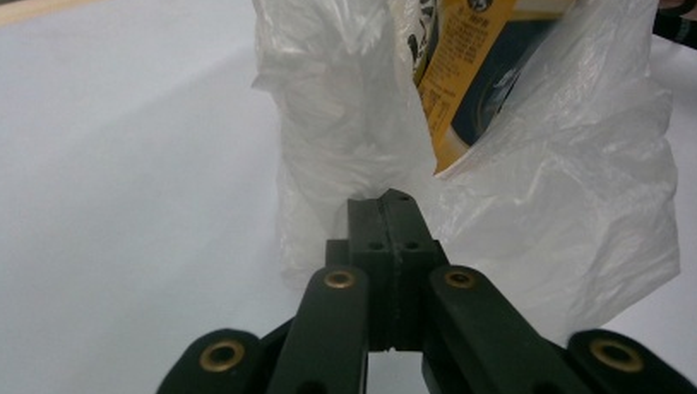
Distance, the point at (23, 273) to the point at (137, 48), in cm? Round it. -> 19
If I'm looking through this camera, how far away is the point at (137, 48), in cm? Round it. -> 28
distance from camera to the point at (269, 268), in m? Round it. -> 0.19
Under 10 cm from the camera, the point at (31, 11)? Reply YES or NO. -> NO.
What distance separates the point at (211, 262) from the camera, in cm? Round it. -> 18
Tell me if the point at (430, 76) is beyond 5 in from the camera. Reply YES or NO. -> YES.
